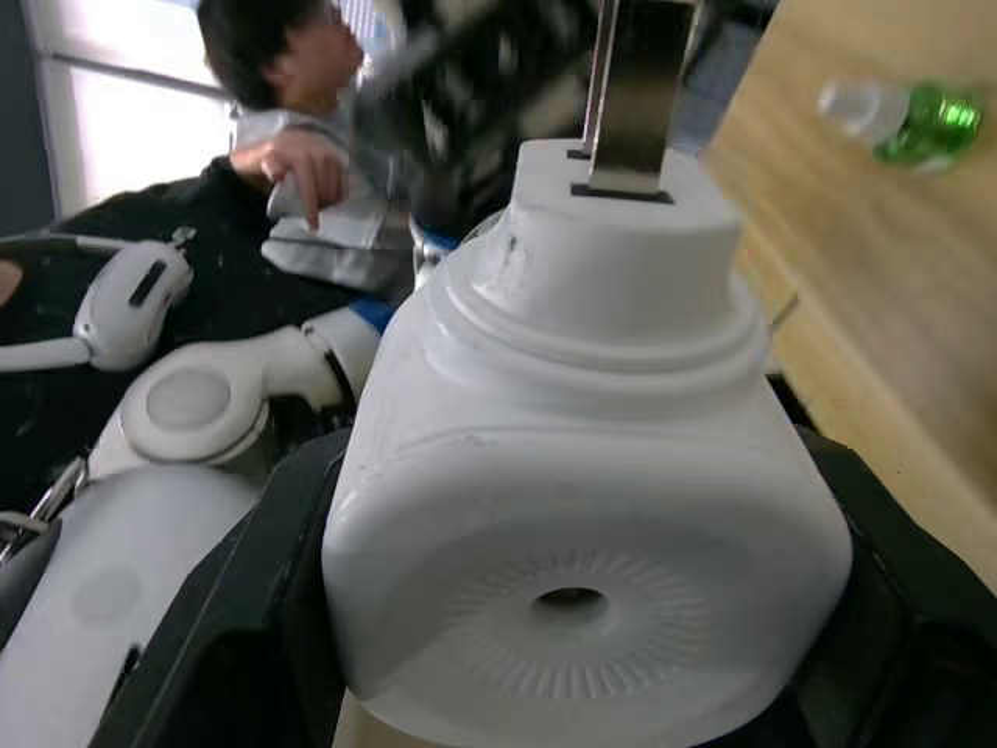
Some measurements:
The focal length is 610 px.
### Check which is bigger: the white cap seen at <870, 109> or the bottle seen at <919, 125>.
(A) the white cap (B) the bottle
(B)

### From the white cap seen at <870, 109>, how far is the bottle seen at <919, 125>?
(A) 9.7 centimeters (B) 2.8 centimeters (C) 4.3 centimeters (D) 6.5 centimeters
(B)

